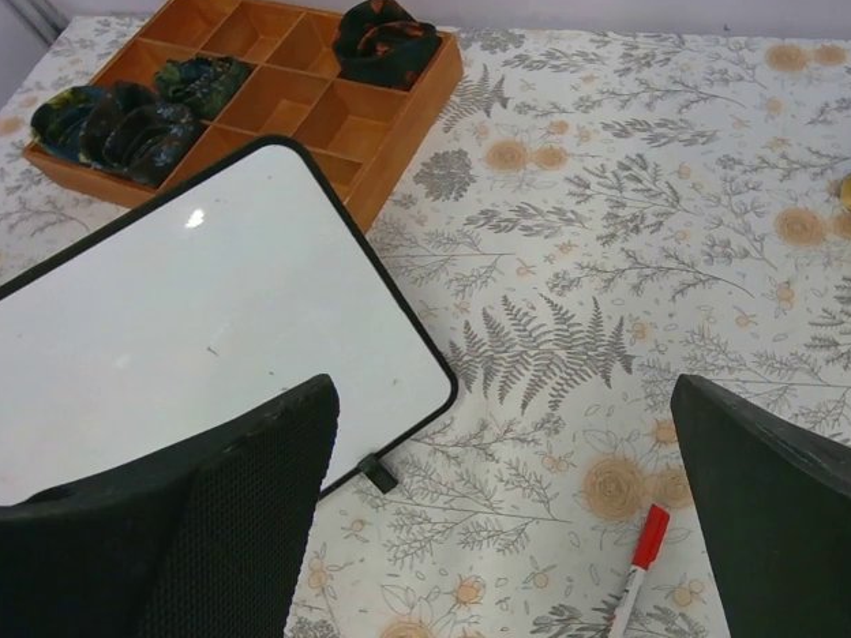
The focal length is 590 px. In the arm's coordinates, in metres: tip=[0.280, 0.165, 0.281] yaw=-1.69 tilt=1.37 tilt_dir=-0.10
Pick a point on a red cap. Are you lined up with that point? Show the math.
Red cap: pixel (659, 515)
Spot straight below the gripper: (560, 541)
Error right in the picture ~ 0.065 m
Error up in the picture ~ 0.013 m
Picture right, in the arm's axes = (cos(yaw), sin(yaw)) = (cos(-1.69), sin(-1.69)) = (-0.119, -0.993)
Picture up, in the arm's axes = (-sin(yaw), cos(yaw)) = (0.993, -0.119)
Move = error right * picture right + error up * picture up = 0.065 * (-0.119, -0.993) + 0.013 * (0.993, -0.119) = (0.005, -0.066) m
New position = tip + move = (0.280, 0.165) + (0.005, -0.066) = (0.285, 0.099) m
Length of the move = sqrt(0.005**2 + (-0.066)**2) = 0.066 m
Lined up (within 0.02 m)? 0.066 >= 0.02, so no
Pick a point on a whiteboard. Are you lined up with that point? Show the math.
Whiteboard: pixel (225, 296)
Spot straight below the gripper: (560, 541)
Error right in the picture ~ -0.175 m
Error up in the picture ~ 0.112 m
Picture right, in the arm's axes = (cos(yaw), sin(yaw)) = (cos(-1.69), sin(-1.69)) = (-0.119, -0.993)
Picture up, in the arm's axes = (-sin(yaw), cos(yaw)) = (0.993, -0.119)
Move = error right * picture right + error up * picture up = -0.175 * (-0.119, -0.993) + 0.112 * (0.993, -0.119) = (0.132, 0.160) m
New position = tip + move = (0.280, 0.165) + (0.132, 0.160) = (0.412, 0.325) m
Length of the move = sqrt(0.132**2 + 0.160**2) = 0.207 m
Lined up (within 0.02 m)? 0.207 >= 0.02, so no
